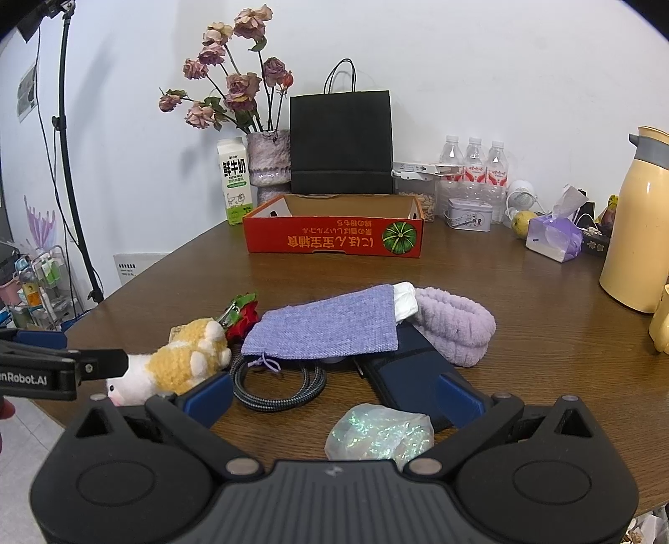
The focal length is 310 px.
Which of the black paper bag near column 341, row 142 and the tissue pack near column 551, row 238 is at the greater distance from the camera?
Looks like the black paper bag.
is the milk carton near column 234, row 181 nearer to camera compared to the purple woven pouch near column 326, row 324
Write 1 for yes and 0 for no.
0
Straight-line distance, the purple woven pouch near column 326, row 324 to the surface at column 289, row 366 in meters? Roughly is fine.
Estimated: 0.06 metres.
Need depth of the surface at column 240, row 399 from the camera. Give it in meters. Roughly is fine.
It's 0.25 metres away.
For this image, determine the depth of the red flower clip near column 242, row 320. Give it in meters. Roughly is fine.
About 0.32 metres from the camera.
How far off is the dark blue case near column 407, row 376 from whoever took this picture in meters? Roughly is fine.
Somewhere near 0.24 metres.
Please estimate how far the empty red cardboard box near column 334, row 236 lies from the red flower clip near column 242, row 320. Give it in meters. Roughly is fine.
Straight line: 0.27 metres.
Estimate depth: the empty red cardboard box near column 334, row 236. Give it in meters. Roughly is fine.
The depth is 0.54 metres.
